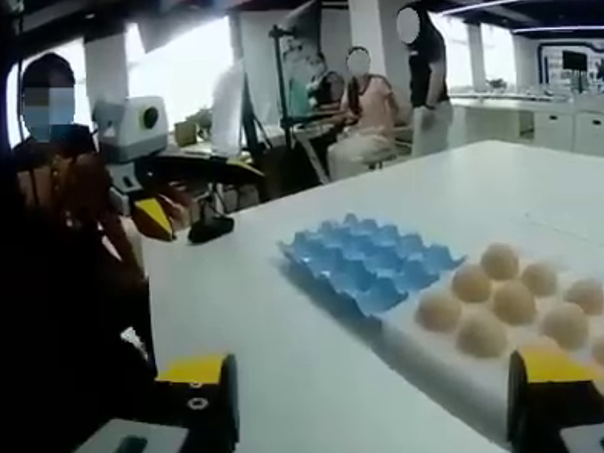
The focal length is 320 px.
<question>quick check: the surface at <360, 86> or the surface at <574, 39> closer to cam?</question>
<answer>the surface at <360, 86></answer>
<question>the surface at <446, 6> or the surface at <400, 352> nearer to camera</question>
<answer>the surface at <400, 352></answer>
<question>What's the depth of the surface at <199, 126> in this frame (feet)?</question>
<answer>9.9 feet</answer>
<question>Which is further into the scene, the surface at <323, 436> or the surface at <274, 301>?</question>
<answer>the surface at <274, 301></answer>
